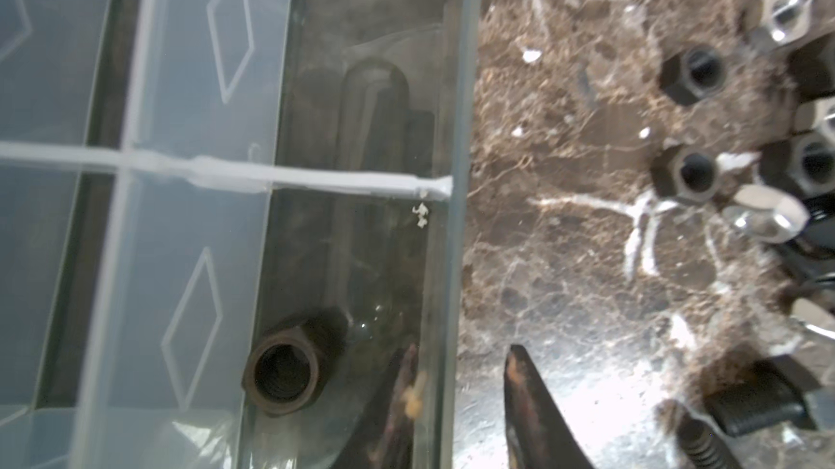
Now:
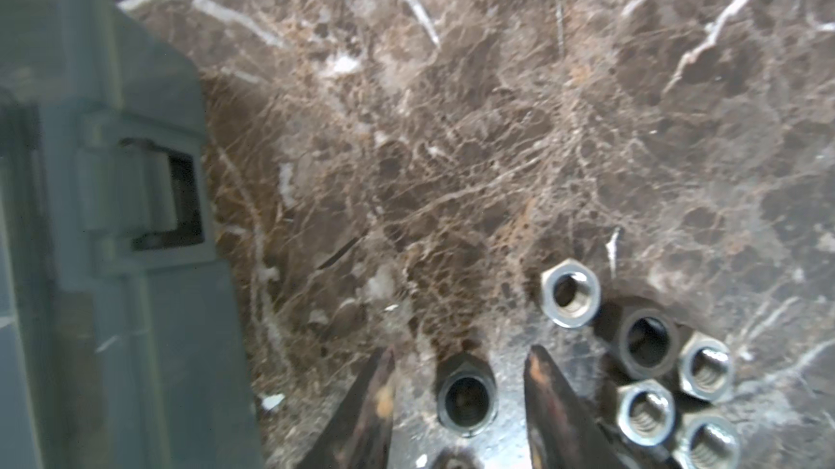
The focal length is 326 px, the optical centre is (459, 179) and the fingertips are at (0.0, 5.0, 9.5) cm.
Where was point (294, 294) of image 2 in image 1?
out of view
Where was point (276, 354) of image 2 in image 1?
[537, 20]
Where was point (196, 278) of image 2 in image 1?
out of view
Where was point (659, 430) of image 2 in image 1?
out of view
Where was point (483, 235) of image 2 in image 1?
out of view
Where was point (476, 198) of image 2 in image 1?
out of view
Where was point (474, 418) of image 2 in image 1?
[710, 83]
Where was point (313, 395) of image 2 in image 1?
[563, 60]
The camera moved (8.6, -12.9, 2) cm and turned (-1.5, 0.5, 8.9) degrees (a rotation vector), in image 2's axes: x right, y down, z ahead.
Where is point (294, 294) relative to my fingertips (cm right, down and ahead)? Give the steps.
Match in image 1: out of view, so can't triangulate
Estimated depth ≈ 11.8 cm
Right of the camera ≈ -6.0 cm
Down from the camera ≈ 3.9 cm
Offset = (right, down, depth) − fingertips = (-6.0, 3.9, 11.8) − (0.0, 5.0, 9.5) = (-6.0, -1.1, 2.3) cm
Would the fingertips close on that exact spot? no
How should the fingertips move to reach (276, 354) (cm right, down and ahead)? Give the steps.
Match in image 1: (537, 20)
Lens distortion: small
With the camera's turn undone = (537, 20) rotated by (1.5, -0.5, -8.9) degrees = (509, -1)
Shift in y = -1 − 354 = -355 px
Pixels from centre = -1 − 179 = -180 px
Depth = (focal length × move down − pixels from centre × move ahead) ÷ shift = (326 × (-12.9) − (-180) × 2) ÷ (-355) = (-4205.4 − (-360)) ÷ (-355) = -3845.4 ÷ (-355) = 10.8 cm
Right of the camera ≈ -6.1 cm
Down from the camera ≈ 5.5 cm
Offset = (right, down, depth) − fingertips = (-6.1, 5.5, 10.8) − (0.0, 5.0, 9.5) = (-6.1, 0.5, 1.3) cm
Would the fingertips close on that exact spot? no
